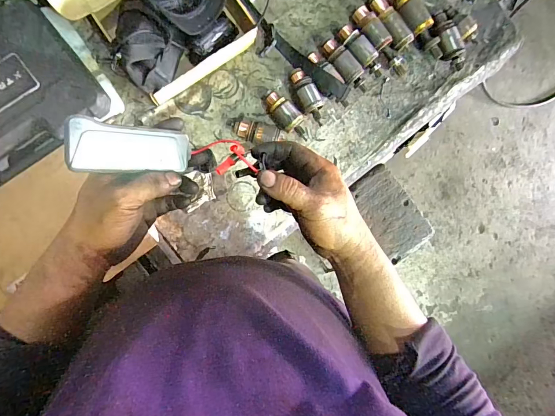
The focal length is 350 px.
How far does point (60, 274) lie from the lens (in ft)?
1.012

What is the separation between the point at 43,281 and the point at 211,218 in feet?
1.580

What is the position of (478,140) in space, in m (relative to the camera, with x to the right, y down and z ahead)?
(0.862, -0.290, 1.508)

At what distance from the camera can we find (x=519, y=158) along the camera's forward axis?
152.1cm

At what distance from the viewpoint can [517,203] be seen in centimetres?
151.0

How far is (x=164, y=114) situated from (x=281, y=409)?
690mm

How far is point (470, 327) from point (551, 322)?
418mm

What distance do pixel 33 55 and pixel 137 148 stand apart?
51.8 cm

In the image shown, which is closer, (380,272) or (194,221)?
(380,272)

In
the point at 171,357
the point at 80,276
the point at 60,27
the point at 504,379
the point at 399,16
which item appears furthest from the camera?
the point at 504,379

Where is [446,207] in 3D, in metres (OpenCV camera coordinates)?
(0.701, -0.001, 1.453)

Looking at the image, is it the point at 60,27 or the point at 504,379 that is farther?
the point at 504,379

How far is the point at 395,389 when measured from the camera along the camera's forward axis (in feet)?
1.094

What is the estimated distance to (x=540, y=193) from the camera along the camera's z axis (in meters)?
1.529

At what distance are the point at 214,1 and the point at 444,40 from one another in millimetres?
550

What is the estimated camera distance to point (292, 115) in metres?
0.774

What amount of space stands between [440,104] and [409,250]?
381 millimetres

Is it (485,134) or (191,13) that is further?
(485,134)

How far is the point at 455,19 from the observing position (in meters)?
0.868

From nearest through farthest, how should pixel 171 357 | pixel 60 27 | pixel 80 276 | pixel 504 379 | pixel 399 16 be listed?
pixel 171 357, pixel 80 276, pixel 60 27, pixel 399 16, pixel 504 379

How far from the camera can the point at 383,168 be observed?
3.001 feet

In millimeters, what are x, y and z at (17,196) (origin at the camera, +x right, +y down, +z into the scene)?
(-484, -21, 653)

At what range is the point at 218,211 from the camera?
78.5cm
